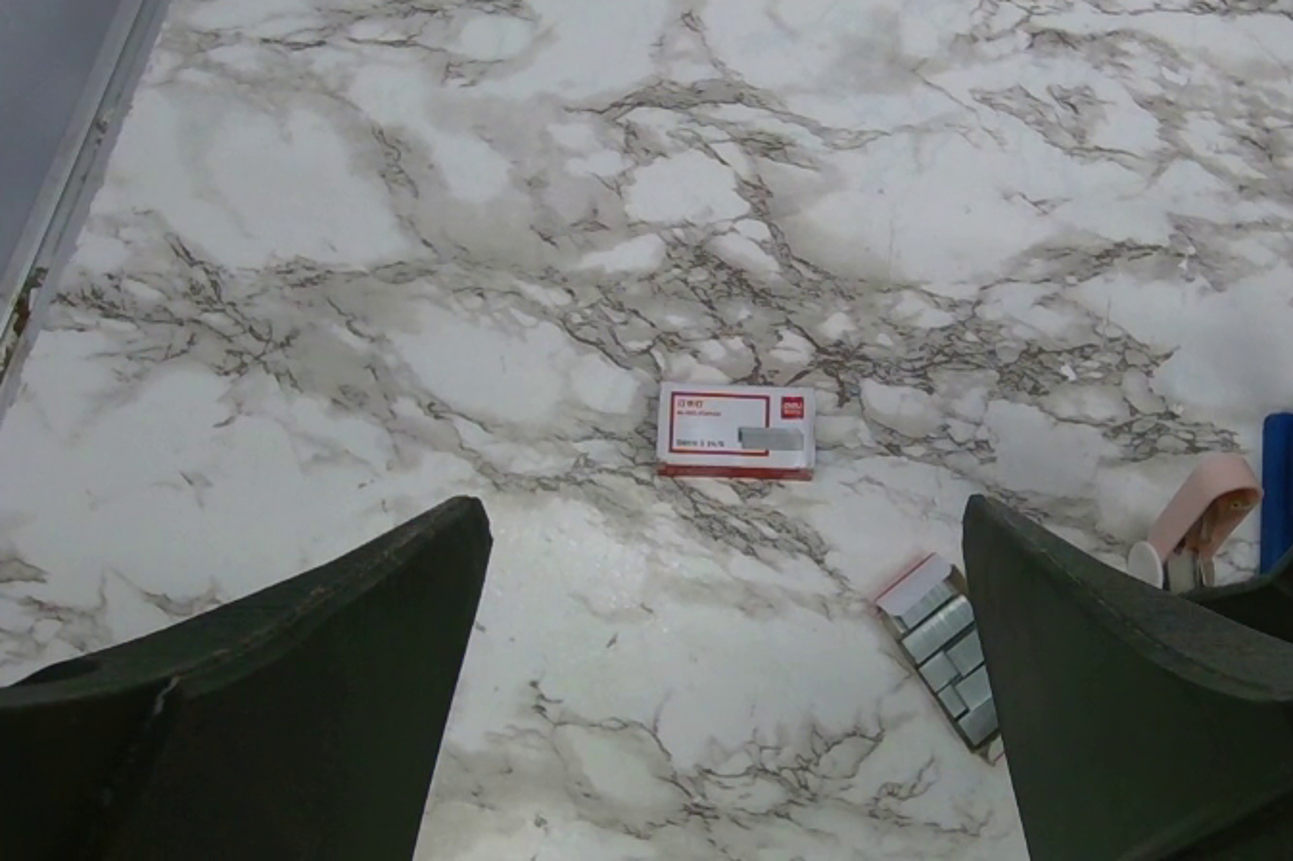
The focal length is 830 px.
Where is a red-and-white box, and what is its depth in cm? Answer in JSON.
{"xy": [735, 428], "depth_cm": 35.8}
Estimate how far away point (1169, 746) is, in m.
0.076
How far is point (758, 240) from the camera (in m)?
0.396
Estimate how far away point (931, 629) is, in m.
0.355
